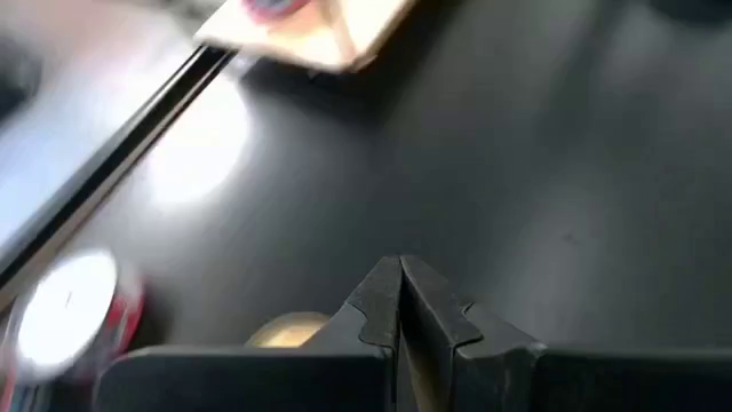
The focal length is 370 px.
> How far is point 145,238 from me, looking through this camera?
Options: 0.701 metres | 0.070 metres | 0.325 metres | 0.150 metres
0.325 metres
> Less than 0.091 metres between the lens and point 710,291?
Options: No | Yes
No
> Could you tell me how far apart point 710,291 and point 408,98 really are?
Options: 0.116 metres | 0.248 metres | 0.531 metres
0.248 metres
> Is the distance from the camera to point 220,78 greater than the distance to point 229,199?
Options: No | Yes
Yes
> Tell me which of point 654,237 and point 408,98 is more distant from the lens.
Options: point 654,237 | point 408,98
point 408,98
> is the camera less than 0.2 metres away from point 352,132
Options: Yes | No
No
